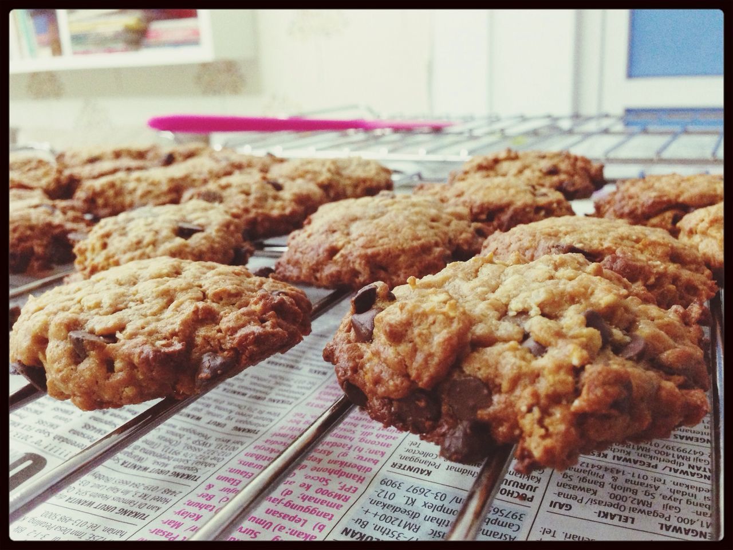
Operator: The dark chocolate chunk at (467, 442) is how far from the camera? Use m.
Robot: 0.171
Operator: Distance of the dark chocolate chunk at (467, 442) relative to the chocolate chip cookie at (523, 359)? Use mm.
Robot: 18
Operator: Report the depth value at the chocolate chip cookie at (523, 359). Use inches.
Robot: 6.8
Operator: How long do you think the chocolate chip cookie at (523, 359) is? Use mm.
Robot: 69
